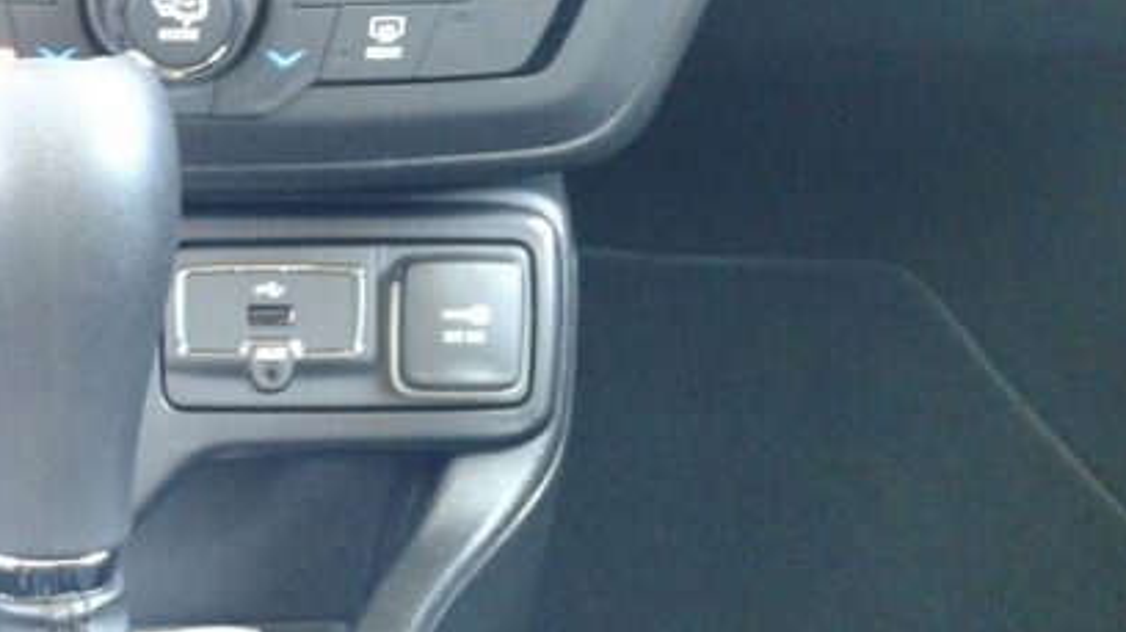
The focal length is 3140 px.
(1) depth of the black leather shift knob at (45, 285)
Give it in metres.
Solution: Close to 0.59 m.
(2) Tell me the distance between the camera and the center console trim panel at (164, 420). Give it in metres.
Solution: The depth is 0.83 m.
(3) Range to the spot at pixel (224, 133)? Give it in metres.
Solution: Roughly 0.78 m.
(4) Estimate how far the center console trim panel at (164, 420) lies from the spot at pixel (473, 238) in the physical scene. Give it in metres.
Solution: ~0.10 m
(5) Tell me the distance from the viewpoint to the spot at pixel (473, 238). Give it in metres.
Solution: Roughly 0.84 m from the viewpoint.
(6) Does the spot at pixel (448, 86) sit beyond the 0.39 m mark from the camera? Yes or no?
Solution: Yes
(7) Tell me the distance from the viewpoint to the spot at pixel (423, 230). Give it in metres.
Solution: Approximately 0.84 m.
